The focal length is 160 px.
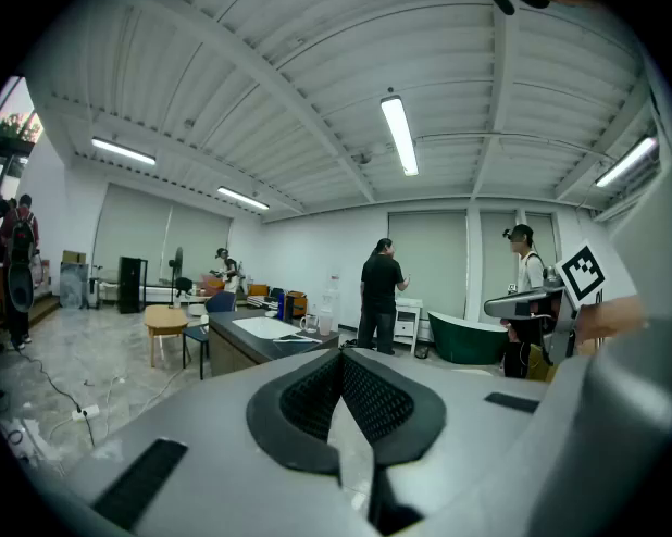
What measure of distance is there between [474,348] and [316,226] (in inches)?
158.75

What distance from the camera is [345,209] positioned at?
3.747 m

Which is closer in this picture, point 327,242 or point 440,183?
point 440,183

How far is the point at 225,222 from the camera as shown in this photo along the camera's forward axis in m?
4.241

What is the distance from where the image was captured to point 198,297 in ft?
9.736

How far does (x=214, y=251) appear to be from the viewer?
4037 millimetres

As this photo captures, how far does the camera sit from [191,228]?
135.39 inches

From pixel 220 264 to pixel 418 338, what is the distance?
5224 mm

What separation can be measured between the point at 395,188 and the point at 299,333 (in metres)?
3.105

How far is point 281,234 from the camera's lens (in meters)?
4.689

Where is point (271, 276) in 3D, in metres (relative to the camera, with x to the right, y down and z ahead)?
(-1.916, 0.243, 4.688)

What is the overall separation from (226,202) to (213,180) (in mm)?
1222

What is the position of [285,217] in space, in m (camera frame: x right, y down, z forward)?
(-1.442, -1.441, 4.466)

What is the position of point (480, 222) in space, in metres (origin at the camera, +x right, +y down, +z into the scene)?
(2.589, -0.835, 2.321)

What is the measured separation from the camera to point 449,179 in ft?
7.523

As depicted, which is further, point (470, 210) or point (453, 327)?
point (470, 210)

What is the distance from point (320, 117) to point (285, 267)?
3.637m

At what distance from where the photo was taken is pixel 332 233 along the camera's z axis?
386.2cm

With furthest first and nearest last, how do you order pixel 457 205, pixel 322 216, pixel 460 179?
1. pixel 322 216
2. pixel 457 205
3. pixel 460 179

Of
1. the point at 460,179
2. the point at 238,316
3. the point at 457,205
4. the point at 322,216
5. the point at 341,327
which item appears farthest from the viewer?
the point at 322,216

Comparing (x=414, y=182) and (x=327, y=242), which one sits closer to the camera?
(x=414, y=182)

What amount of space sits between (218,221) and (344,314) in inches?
169.04

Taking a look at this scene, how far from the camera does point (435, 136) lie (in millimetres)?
1341
